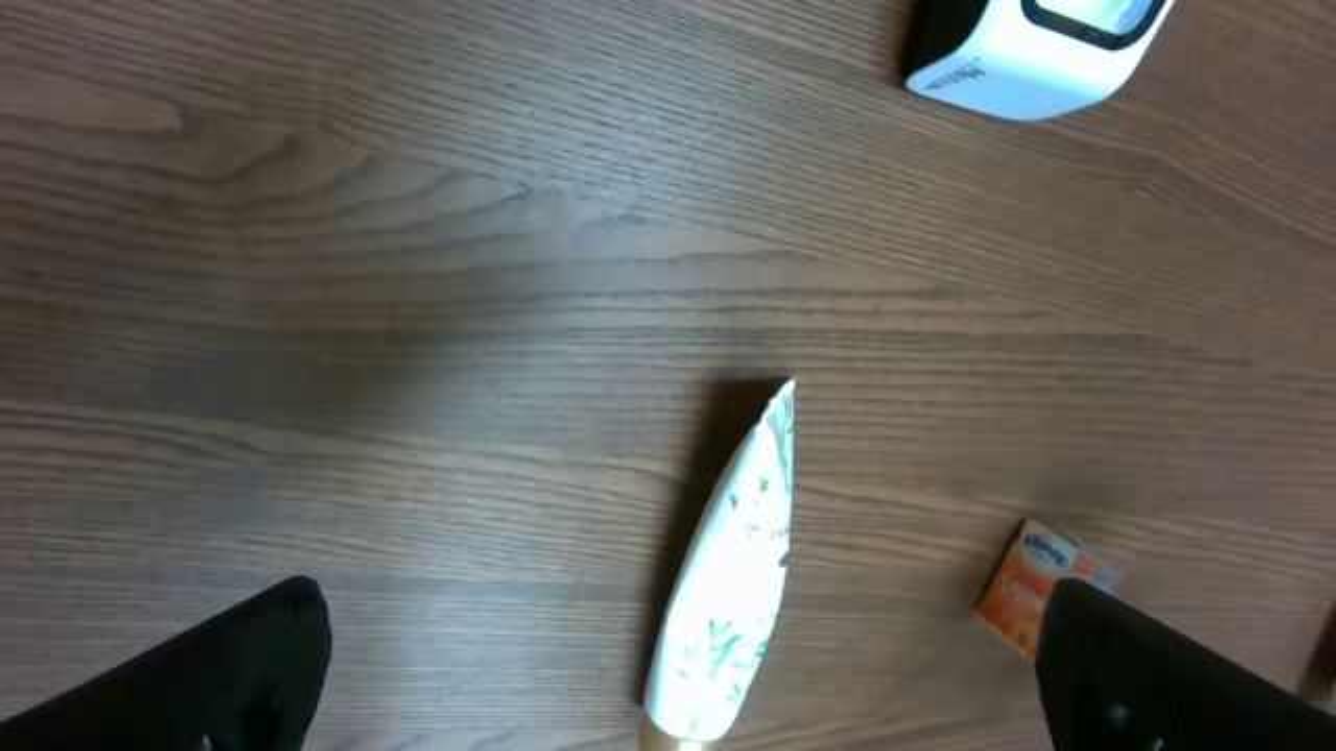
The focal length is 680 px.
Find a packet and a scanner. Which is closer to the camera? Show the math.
Packet: at (1030, 585), depth ~ 42.9 cm
Scanner: at (1040, 46), depth ~ 28.5 cm
Comparison: 28.5 < 42.9
Closer to the camera: scanner
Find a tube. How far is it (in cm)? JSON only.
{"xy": [733, 566], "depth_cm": 32.5}
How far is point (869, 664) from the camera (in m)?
0.43
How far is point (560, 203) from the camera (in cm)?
30.4
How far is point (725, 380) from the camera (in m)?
0.35
